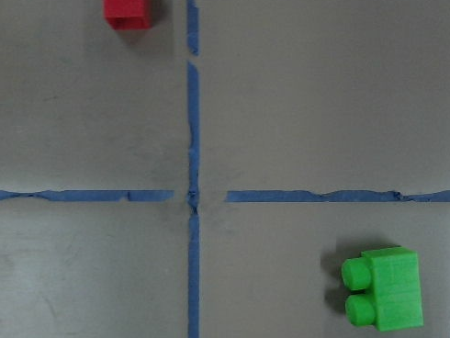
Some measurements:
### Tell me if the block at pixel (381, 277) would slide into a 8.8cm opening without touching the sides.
Yes

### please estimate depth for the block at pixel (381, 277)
34.6cm

